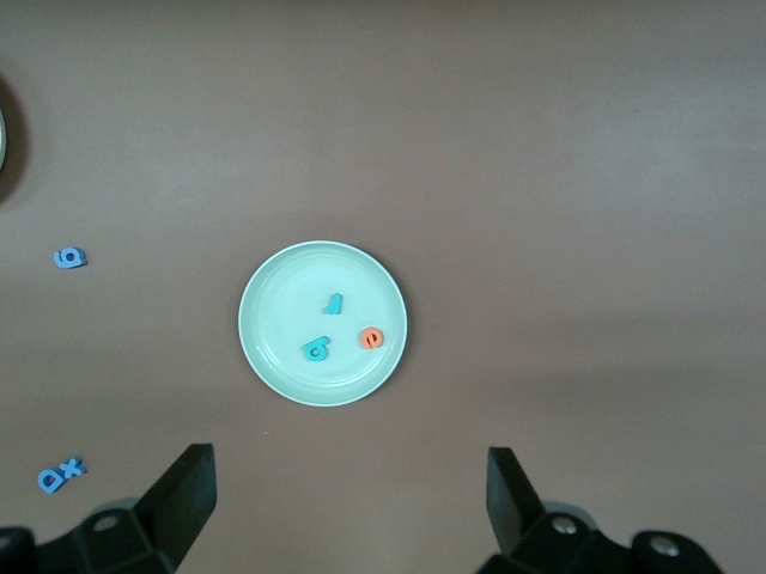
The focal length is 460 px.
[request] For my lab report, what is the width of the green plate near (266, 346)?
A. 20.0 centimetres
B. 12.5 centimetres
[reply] A
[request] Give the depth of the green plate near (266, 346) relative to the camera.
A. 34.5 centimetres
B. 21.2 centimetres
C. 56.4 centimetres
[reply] C
